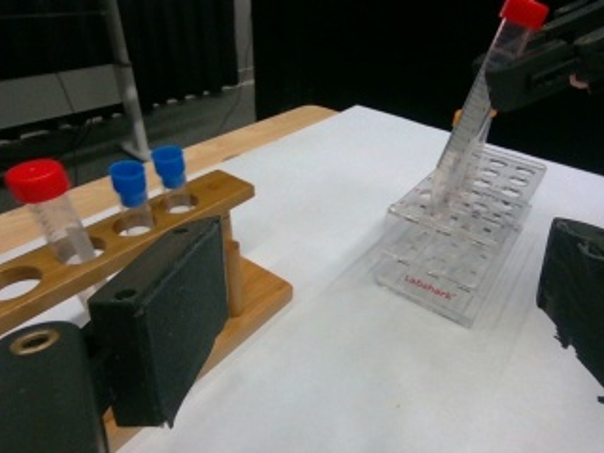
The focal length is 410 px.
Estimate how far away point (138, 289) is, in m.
0.064
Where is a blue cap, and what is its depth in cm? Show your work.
Position in the image: (168, 155)
Edge pixels: (167, 146), (167, 187)
Size in the image = 187 − 146 = 41 px
Physical size ≈ 2.2 cm
Depth = focal length × physical size ÷ size in the image = 410 × 2.2 ÷ 41 = 22.0 cm
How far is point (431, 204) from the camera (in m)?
0.288
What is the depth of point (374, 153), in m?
0.530
